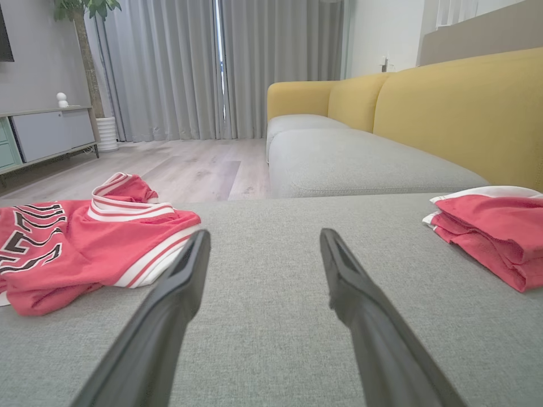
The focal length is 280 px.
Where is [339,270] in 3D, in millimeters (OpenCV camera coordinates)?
(20, 20, 83)

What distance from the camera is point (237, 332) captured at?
8.64 inches

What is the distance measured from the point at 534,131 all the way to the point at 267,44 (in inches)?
134.77

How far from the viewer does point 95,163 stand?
2.574 m

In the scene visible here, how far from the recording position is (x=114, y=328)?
0.732 feet

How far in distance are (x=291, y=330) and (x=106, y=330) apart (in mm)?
156

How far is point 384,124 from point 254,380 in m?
1.614

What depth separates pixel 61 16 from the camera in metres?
2.682

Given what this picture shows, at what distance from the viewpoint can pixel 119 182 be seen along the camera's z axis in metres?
0.380

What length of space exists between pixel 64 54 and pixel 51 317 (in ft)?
11.819

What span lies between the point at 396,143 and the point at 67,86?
327.7 cm

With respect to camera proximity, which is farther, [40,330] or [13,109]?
[13,109]

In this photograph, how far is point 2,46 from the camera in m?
1.966

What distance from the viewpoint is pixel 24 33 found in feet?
7.461

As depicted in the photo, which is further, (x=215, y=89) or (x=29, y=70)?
(x=215, y=89)

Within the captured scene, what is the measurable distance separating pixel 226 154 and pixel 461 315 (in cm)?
275.7

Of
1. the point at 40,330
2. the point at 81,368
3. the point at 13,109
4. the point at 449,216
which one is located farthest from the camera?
the point at 13,109

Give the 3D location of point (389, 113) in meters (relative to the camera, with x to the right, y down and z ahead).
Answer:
(0.626, -0.474, 1.488)

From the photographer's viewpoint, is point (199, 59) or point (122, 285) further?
point (199, 59)

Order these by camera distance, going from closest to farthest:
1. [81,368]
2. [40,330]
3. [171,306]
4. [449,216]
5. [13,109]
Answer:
[171,306] < [81,368] < [40,330] < [449,216] < [13,109]

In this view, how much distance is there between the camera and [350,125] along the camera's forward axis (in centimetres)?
205.7

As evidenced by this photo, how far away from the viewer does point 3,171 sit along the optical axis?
1.700 m

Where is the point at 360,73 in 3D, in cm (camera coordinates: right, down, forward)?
(90.7, -132.2, 286.9)
